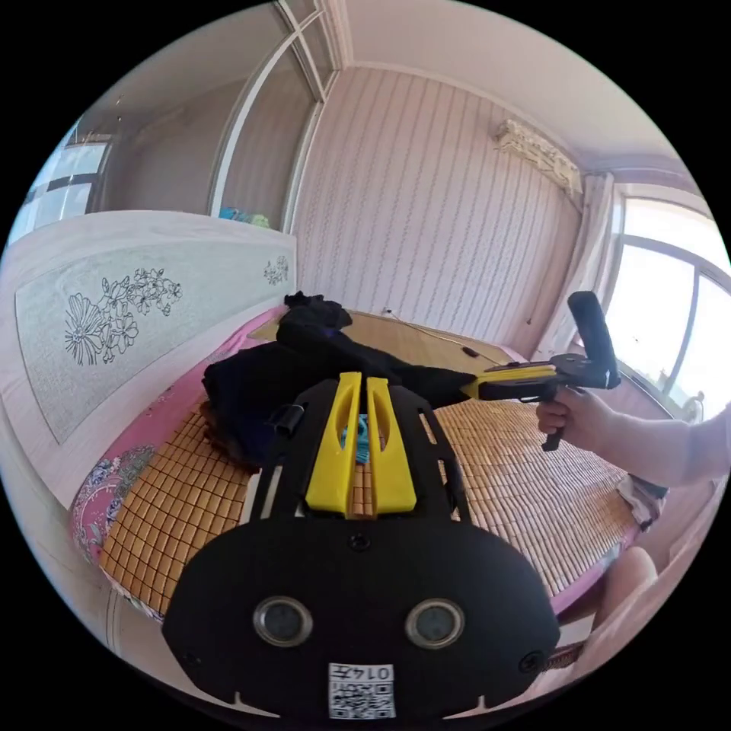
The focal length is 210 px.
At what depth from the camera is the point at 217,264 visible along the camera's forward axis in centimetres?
96.3

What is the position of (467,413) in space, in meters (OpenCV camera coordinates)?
(0.548, 0.221, 1.108)

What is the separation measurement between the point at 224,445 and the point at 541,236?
377.0 cm

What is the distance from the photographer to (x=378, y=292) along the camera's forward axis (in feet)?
8.213

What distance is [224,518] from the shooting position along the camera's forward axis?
16.18 inches

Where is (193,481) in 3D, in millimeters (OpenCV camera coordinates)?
(-521, 320, 456)

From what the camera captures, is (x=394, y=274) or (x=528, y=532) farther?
(x=394, y=274)

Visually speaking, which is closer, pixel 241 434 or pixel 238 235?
pixel 241 434

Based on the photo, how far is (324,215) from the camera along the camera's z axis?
2.046 m

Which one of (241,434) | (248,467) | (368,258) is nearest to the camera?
(241,434)

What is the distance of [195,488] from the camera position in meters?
0.442

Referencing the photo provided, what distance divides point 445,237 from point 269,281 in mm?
1999

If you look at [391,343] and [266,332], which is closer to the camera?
[266,332]

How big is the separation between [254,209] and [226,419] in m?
2.750

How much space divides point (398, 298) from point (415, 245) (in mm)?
681

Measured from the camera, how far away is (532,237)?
6.603ft

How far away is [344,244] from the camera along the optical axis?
7.272 ft

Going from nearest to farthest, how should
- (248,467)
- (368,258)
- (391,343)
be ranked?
(248,467)
(391,343)
(368,258)

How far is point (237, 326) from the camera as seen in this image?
1.310m

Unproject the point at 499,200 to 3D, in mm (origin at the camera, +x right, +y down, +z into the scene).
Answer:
(1612, -2131, 1823)

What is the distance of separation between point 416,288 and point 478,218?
121.8cm

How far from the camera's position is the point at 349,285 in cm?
246.5

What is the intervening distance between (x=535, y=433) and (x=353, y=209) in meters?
2.704
